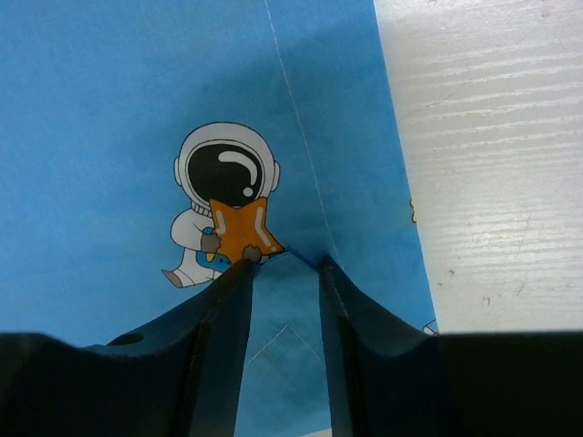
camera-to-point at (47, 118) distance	14.0 centimetres
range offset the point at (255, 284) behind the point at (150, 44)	3.4 centimetres
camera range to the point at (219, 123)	13.0 centimetres
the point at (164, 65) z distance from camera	12.5 centimetres
